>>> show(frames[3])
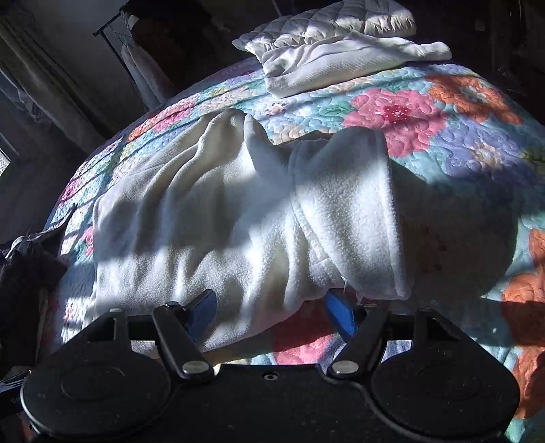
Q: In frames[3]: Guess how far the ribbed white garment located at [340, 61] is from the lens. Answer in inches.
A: 15.3
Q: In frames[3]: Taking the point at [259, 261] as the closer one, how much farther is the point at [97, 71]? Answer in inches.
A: 30.7
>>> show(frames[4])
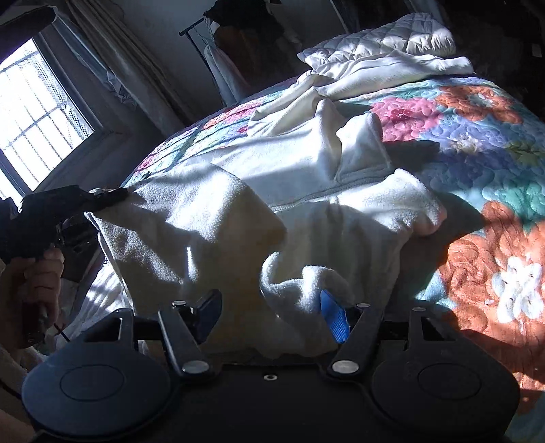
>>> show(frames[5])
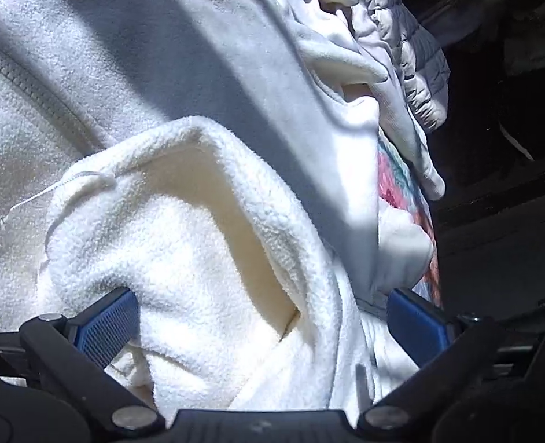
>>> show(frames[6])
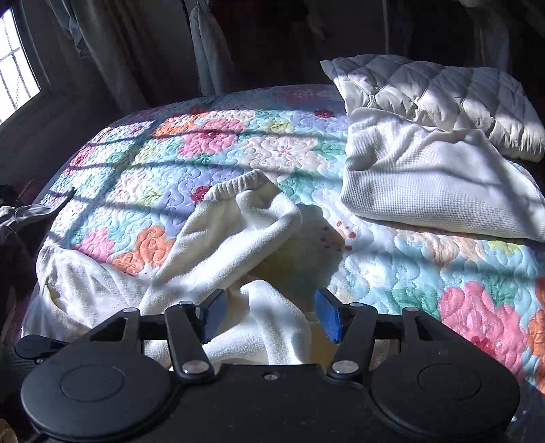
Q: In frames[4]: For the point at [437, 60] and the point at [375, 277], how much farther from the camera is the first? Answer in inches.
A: 7.1
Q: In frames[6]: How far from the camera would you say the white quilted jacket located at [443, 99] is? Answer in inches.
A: 13.8
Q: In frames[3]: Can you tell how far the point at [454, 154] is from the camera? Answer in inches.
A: 9.5
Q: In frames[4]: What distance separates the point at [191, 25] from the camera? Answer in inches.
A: 39.9
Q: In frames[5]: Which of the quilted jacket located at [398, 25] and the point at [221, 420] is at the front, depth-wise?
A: point at [221, 420]
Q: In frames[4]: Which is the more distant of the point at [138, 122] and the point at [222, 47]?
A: point at [138, 122]
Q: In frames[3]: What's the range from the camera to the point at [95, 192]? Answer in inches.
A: 24.2
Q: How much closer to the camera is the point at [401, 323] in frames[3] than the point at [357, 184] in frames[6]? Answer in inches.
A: 8.6
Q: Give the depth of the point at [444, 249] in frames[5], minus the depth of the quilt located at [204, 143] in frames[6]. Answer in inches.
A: 111.0
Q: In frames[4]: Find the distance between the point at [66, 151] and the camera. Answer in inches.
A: 49.5
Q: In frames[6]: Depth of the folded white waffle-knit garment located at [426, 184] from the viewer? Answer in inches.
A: 10.7
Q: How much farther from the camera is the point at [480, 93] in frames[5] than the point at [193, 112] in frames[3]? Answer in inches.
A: 34.8
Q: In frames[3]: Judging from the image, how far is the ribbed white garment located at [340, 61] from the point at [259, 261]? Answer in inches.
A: 17.1
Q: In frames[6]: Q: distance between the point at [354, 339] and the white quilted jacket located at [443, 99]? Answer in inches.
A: 20.2
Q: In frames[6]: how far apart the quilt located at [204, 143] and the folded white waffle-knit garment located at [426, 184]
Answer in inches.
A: 16.8
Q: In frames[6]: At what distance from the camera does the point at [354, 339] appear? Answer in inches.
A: 2.7
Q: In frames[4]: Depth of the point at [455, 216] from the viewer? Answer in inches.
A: 8.1
